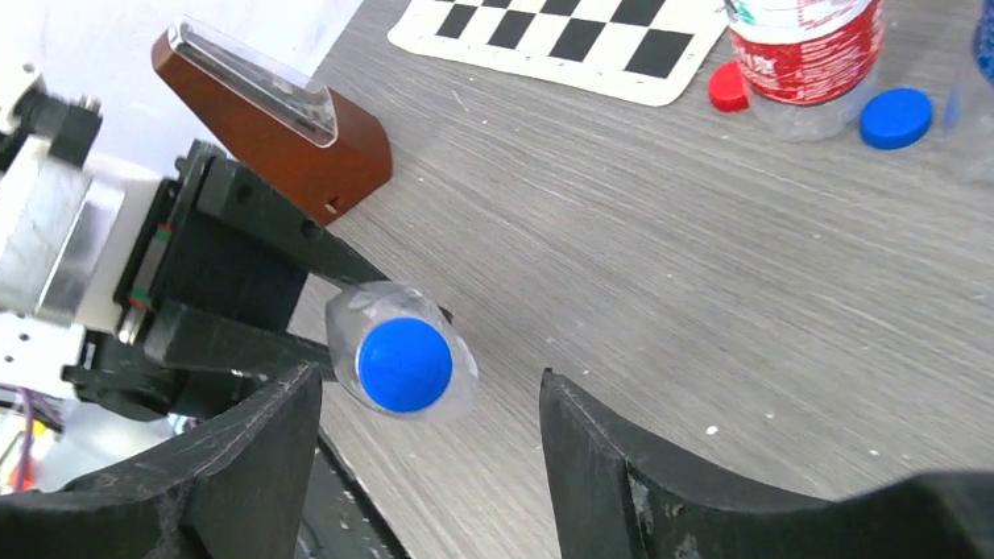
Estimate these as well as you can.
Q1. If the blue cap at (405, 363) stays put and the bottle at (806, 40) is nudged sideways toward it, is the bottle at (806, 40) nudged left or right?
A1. left

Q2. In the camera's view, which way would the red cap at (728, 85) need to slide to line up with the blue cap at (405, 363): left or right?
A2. left

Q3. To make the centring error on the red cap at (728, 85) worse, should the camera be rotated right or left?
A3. left

